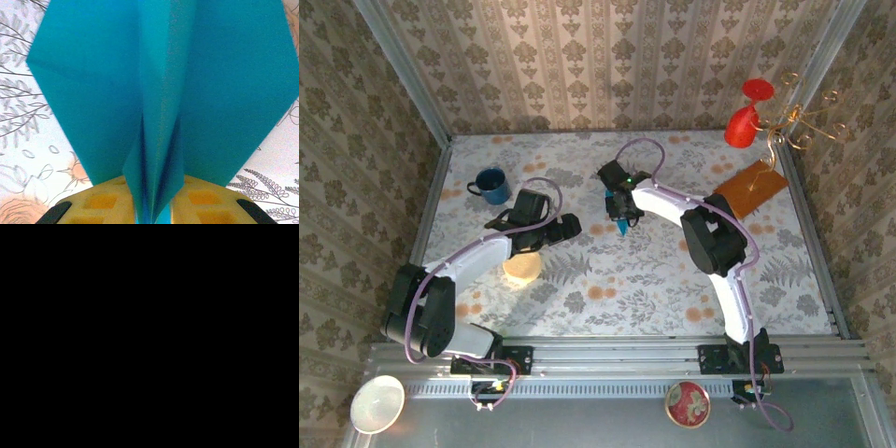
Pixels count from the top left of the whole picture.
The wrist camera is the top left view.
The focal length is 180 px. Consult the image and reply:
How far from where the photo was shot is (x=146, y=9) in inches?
3.60

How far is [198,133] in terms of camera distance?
100 mm

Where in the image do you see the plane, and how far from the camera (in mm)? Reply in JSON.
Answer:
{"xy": [159, 93], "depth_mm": 90}

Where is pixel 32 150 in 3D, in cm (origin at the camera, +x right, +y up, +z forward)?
(-6.8, -2.2, 10.5)

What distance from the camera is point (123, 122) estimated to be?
0.332 feet

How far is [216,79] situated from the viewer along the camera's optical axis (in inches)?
3.84

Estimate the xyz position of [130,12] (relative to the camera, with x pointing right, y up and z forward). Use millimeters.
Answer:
(-11, 52, 95)

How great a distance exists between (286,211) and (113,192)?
0.10 m

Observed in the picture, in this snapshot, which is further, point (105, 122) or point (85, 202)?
point (105, 122)

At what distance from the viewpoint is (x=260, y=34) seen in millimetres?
93

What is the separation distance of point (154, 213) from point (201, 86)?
0.221 ft

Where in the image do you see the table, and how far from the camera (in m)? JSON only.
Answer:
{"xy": [28, 140], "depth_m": 0.104}

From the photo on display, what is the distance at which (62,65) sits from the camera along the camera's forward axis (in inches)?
3.94

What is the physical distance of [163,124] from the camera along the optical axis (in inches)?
3.48

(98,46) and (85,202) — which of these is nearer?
(85,202)

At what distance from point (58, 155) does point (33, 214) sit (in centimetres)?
4.1

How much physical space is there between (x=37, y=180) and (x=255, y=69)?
0.14 meters

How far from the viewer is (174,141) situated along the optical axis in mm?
92

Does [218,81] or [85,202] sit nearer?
[85,202]
